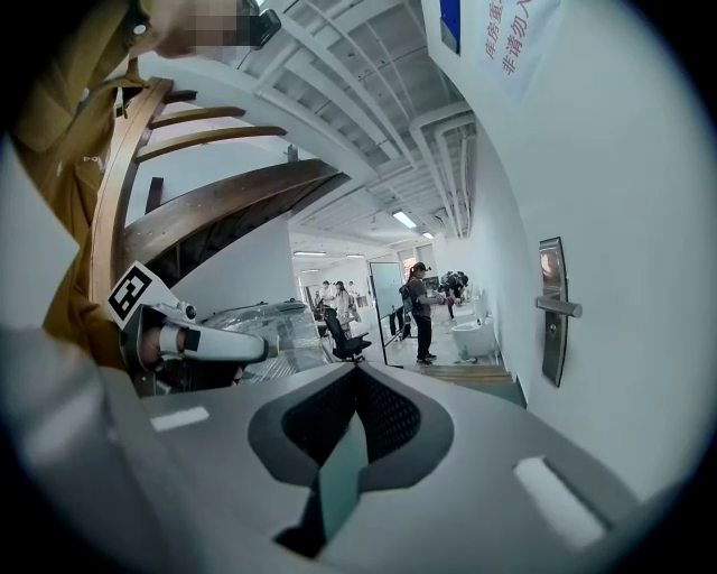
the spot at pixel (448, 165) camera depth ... 1.45 m
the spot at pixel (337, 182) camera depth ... 1.84 m
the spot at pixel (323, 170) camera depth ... 1.38 m
